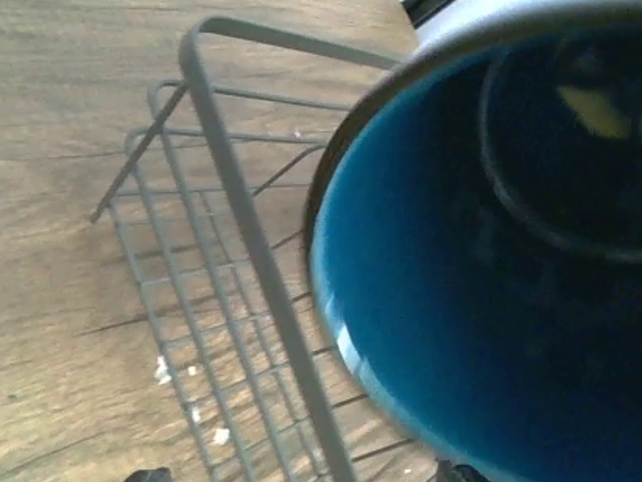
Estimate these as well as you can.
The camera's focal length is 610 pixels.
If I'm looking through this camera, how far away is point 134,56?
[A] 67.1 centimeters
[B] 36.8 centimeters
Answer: B
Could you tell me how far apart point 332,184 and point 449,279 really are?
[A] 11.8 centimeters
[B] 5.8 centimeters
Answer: B
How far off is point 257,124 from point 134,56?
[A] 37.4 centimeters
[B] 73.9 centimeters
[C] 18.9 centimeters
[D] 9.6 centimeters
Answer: D
